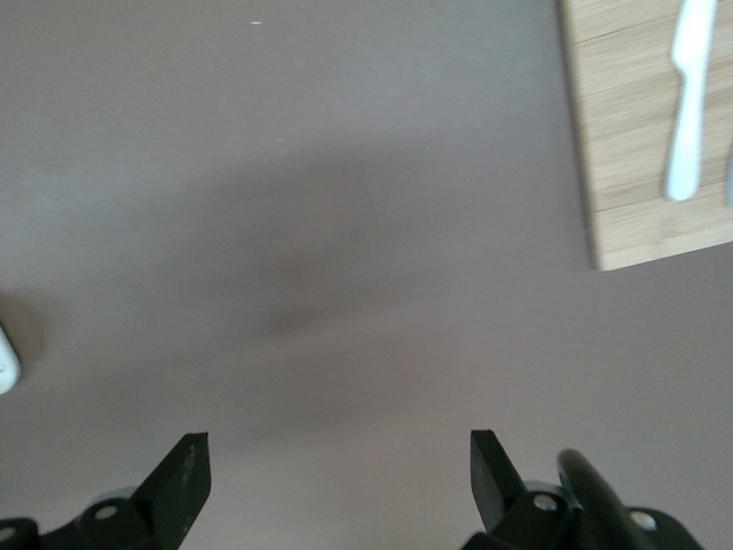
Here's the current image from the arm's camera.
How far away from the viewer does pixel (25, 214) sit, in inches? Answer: 16 inches
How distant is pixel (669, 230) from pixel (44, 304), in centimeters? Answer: 57 centimeters
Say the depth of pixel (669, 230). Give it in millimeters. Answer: 371 millimeters
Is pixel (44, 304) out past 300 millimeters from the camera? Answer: yep
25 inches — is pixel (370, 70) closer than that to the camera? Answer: yep
